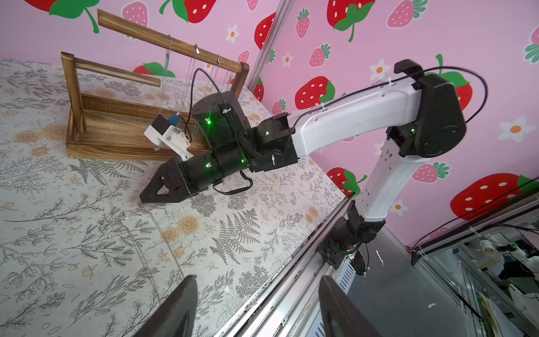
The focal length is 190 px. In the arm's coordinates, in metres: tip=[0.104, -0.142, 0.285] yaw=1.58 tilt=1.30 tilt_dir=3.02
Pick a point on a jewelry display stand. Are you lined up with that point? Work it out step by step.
Jewelry display stand: pixel (116, 149)
Where the gripper would land if lowered vertically: below the image
Gap right in the image ~ -0.216 m
Gap up in the image ~ 0.280 m
Image right, in the arm's axes = (cos(yaw), sin(yaw)) = (cos(1.58), sin(1.58)) = (-0.009, 1.000)
Image up, in the arm's axes = (-sin(yaw), cos(yaw)) = (-1.000, -0.009)
Move = gap right * image right + gap up * image up = -0.216 * (-0.009, 1.000) + 0.280 * (-1.000, -0.009) = (-0.278, -0.219) m
New position = tip + move = (0.104, -0.142) + (-0.278, -0.219) = (-0.174, -0.361) m
Distance to move = sqrt((-0.278)**2 + (-0.219)**2) = 0.354 m
Lined up (within 0.02 m)? 0.354 >= 0.02, so no
